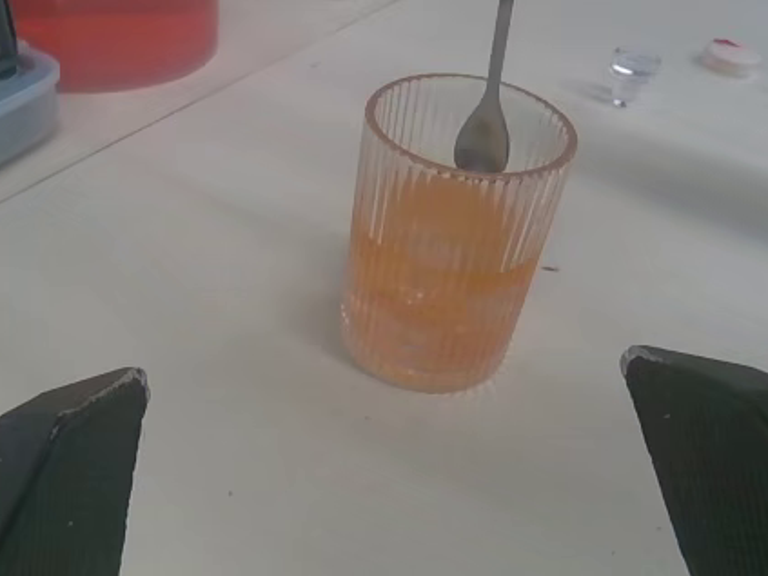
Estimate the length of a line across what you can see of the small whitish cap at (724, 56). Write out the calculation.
True size ≈ 3.7 cm
Edges: (705, 48), (755, 69)
Size in the image = √((755 - 705)² + (69 - 48)²) = 54 px
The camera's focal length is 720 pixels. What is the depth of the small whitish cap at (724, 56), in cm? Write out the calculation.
Distance = focal length · true size / size in the image = 720 · 3.7 / 54 = 49.3 cm
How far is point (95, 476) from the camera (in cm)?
7.9
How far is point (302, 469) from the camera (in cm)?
24.0
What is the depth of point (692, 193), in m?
0.377
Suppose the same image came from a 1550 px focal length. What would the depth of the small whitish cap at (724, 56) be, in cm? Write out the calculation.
Distance = focal length · true size / size in the image = 1550 · 3.7 / 54 = 106.2 cm
